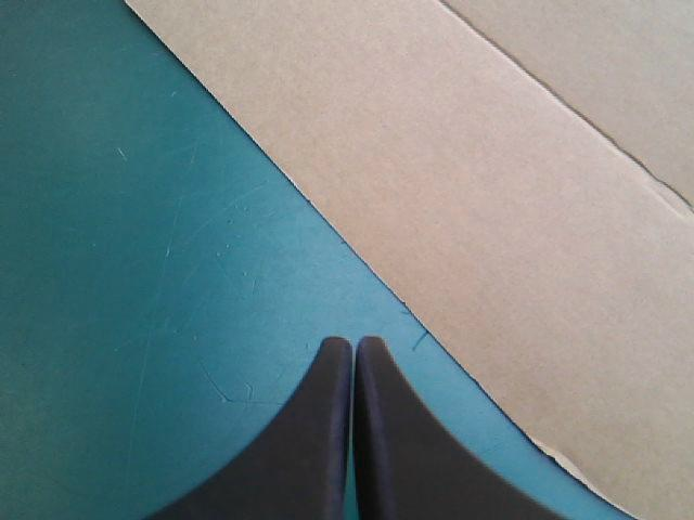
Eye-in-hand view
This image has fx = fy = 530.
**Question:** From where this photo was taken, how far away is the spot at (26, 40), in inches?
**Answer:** Approx. 10.3 in

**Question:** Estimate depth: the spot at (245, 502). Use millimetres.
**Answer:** Approx. 62 mm

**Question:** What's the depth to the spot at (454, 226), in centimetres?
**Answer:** Approx. 22.2 cm

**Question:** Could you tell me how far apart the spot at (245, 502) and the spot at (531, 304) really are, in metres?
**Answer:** Approx. 0.170 m

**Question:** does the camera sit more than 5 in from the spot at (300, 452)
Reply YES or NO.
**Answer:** NO

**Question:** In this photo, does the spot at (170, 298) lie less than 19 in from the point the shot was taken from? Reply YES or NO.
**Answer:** YES

